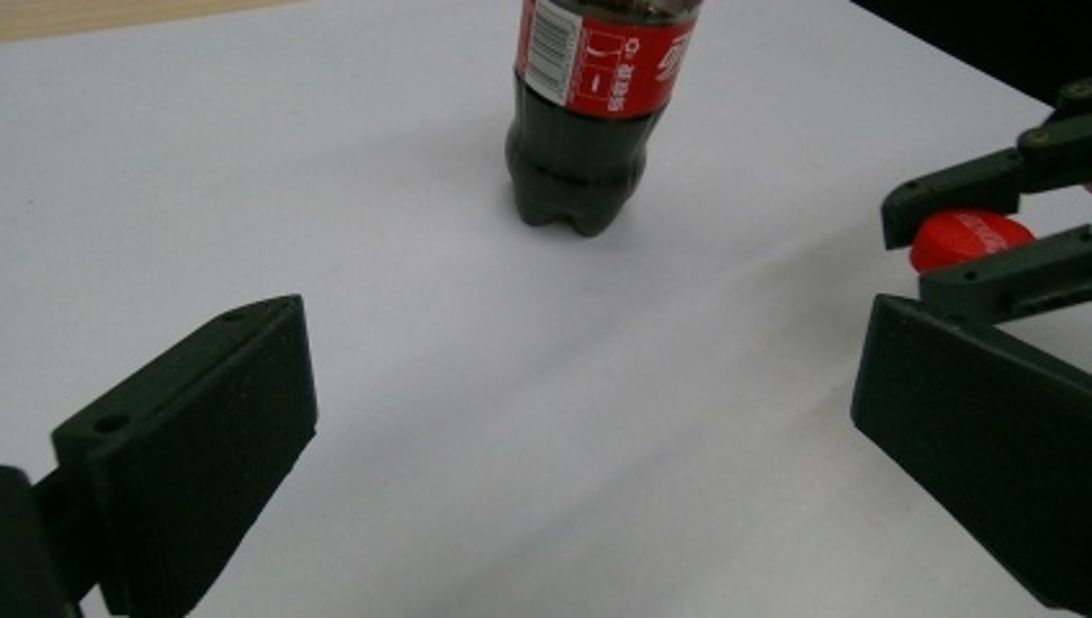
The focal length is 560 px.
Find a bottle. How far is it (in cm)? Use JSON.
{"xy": [601, 52], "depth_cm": 18.0}
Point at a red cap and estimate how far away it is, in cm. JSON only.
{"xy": [961, 235], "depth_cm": 17.0}
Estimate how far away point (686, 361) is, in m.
0.216
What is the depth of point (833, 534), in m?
0.182
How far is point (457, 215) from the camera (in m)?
0.247
